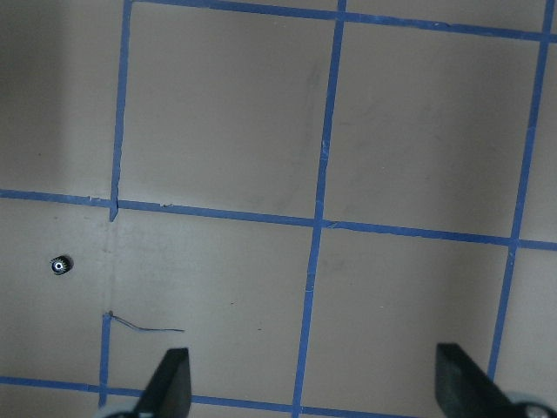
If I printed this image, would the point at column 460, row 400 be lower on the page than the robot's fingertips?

yes

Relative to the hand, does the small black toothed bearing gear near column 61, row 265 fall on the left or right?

left

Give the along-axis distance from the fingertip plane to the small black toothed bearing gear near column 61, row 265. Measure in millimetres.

326 millimetres

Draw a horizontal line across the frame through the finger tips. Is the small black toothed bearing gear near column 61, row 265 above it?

yes

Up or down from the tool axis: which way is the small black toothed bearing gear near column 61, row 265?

down

